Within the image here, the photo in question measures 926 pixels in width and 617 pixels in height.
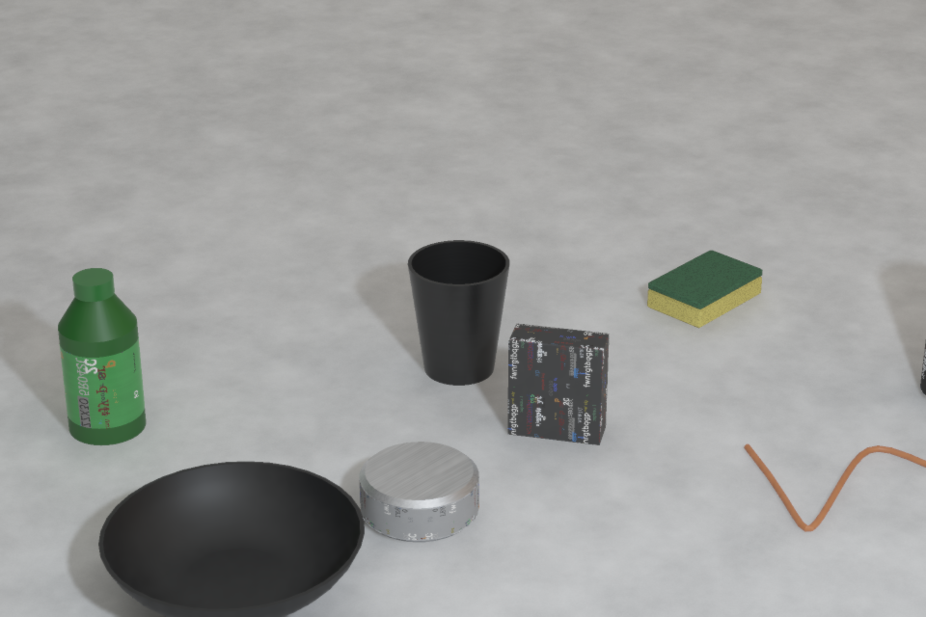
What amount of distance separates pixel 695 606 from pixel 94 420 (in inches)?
18.85

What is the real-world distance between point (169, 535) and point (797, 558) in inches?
17.09

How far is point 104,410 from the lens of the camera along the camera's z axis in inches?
59.51

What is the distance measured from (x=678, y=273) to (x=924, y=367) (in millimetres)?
242

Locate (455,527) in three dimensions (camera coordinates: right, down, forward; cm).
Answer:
(-0.5, 15.4, 141.2)

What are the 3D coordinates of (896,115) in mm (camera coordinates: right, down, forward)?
(450, -201, 2094)

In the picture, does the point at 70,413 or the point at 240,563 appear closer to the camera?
the point at 240,563

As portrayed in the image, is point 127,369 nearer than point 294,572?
No

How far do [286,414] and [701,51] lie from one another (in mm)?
882

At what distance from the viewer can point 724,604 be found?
1.35 meters

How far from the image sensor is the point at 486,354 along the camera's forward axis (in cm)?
159.7

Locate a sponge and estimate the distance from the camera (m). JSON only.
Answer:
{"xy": [704, 288], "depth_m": 1.698}

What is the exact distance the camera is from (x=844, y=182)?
6.382ft

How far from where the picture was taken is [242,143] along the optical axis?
2.03 meters

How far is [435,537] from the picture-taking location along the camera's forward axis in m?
1.41

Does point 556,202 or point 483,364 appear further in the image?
point 556,202

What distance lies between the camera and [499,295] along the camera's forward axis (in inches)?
61.97

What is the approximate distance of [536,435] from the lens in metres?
1.53

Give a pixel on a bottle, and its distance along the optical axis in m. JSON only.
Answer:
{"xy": [101, 362], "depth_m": 1.493}
